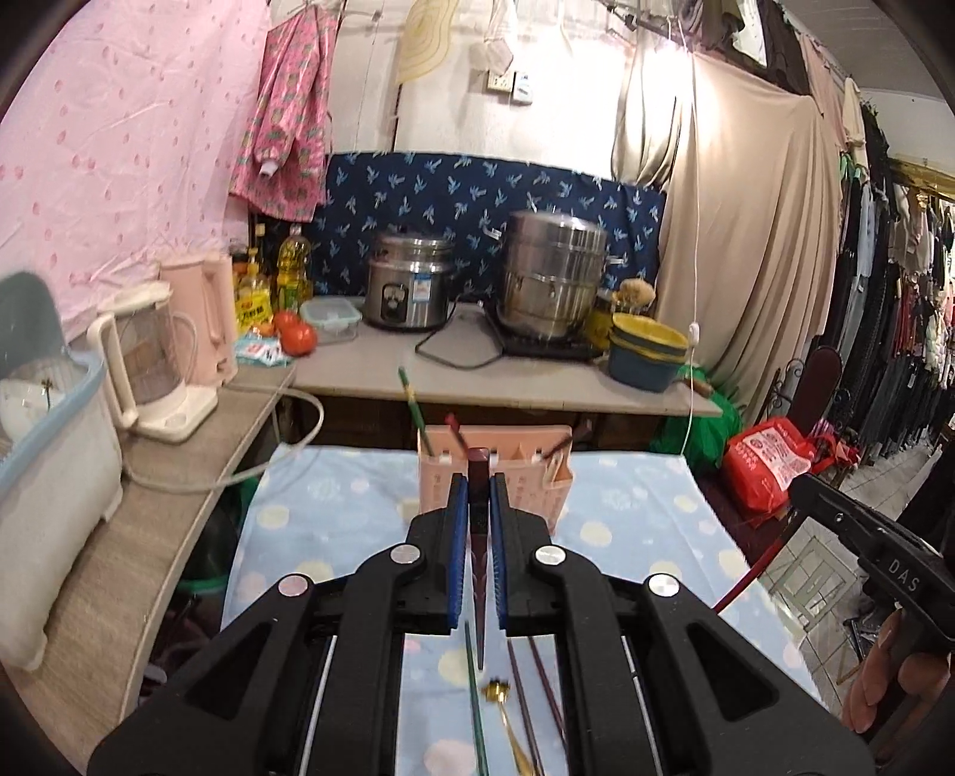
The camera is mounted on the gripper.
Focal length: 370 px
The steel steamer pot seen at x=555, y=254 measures 253 mm across.
